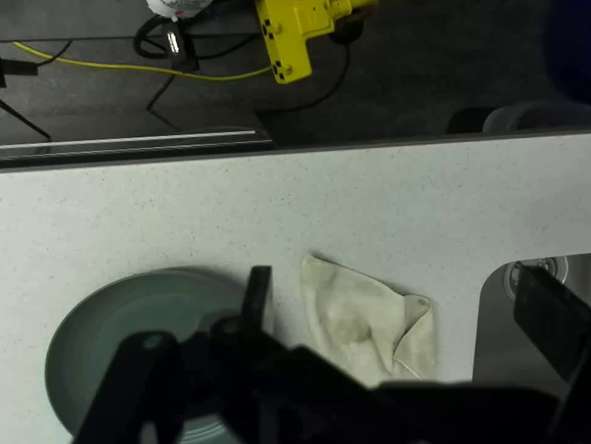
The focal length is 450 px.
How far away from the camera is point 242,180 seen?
47.5cm

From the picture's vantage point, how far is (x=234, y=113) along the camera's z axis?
50.47 inches

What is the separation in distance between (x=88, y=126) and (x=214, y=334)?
4.206ft

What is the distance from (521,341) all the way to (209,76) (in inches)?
39.86

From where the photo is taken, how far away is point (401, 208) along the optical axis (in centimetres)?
50.7

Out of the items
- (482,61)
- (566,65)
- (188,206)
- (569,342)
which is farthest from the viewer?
(482,61)

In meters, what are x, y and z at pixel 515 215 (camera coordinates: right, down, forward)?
(0.260, -0.008, 0.528)

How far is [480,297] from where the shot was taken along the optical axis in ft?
1.829

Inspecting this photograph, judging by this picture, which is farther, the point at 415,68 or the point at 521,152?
the point at 415,68

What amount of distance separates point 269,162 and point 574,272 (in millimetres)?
414

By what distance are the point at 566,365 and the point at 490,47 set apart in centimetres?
140.5

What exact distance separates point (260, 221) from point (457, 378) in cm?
34.1

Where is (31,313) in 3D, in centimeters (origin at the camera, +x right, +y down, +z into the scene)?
(-28.3, 9.8, 49.0)

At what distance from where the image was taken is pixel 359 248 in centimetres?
51.6

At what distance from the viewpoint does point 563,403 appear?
0.256 feet

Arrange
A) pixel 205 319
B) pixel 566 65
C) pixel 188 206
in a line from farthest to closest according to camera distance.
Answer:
1. pixel 566 65
2. pixel 205 319
3. pixel 188 206

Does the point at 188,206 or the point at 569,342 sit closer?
the point at 569,342

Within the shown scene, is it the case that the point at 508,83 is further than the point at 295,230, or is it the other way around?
the point at 508,83

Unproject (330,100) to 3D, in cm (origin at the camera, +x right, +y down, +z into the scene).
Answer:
(10.1, -35.1, 130.3)

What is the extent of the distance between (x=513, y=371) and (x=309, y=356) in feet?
1.989

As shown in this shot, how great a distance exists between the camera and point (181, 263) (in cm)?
49.4

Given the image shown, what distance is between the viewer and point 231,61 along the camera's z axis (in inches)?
48.94

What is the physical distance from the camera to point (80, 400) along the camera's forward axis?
20.13 inches
